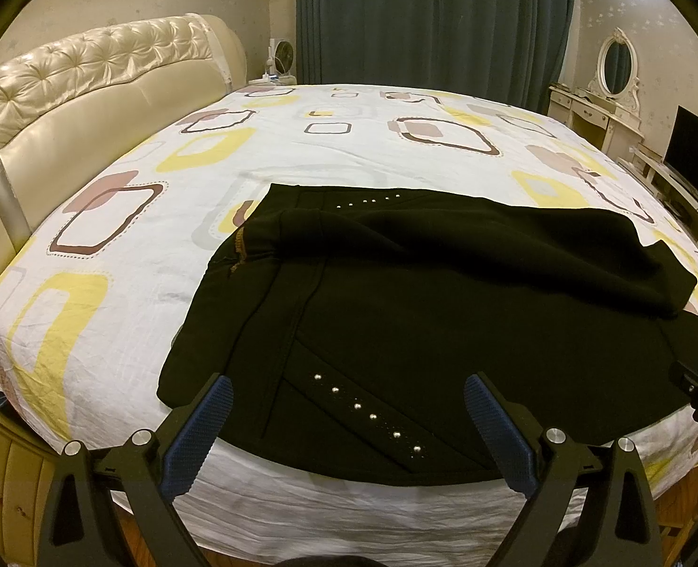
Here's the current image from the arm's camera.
- From the camera's point of view, which is nearer: point 475,170 or the bed near 125,281?
= bed near 125,281
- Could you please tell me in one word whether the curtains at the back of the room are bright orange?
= No.
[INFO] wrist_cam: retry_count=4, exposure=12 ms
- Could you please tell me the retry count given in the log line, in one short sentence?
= The retry count is 4.
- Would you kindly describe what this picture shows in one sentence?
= A black garment with a row of small shiny studs lies on a large bed with a patterned white cover, with two gripper fingers in the foreground and a curtain, a mirror and furniture in the background.
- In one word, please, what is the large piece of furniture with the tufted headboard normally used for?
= Sleeping.
